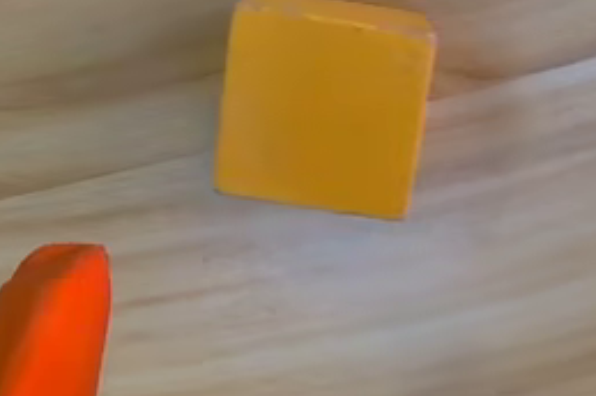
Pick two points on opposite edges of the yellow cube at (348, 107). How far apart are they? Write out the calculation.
Real size ≈ 3.9 cm
Endpoints: (224, 89), (422, 118)
Size in pixels = √((422 − 224)² + (118 − 89)²) = 200 px
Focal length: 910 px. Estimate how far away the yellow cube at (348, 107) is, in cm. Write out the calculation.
Distance = focal length × real size ÷ size in pixels = 910 × 3.9 ÷ 200 = 17.7 cm
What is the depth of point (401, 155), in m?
0.18
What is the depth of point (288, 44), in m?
0.17
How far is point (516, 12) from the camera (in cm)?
21.0
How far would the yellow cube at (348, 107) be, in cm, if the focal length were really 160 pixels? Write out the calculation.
Distance = focal length × real size ÷ size in pixels = 160 × 3.9 ÷ 200 = 3.1 cm
